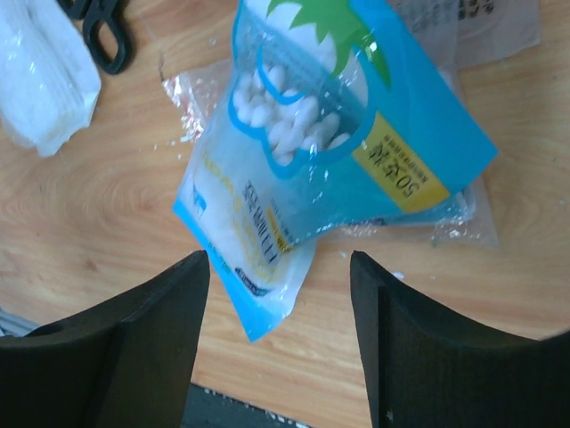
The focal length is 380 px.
Input: The spot at pixel (286,39) and the spot at pixel (17,286): which is further from the camera?
Output: spot at pixel (17,286)
Input: Tell me the distance from the viewpoint to the spot at pixel (401,165). (in cm) Just the number.
Output: 10.5
Input: What's the depth to the spot at pixel (547,206)? (in cm) Just the number.
Output: 12.5
Input: What is the depth value of the spot at pixel (427,105)? (in cm) Just the number.
Output: 9.8
Input: What's the camera depth reading for the spot at pixel (177,234)? (in cm) Just the number.
Output: 24.4
Input: Distance between the spot at pixel (17,286) and the spot at pixel (427,105) please
(in cm) Just the number.
Output: 54.8
Input: What's the depth to the spot at pixel (236,297)? (in cm) Just the number.
Output: 21.2
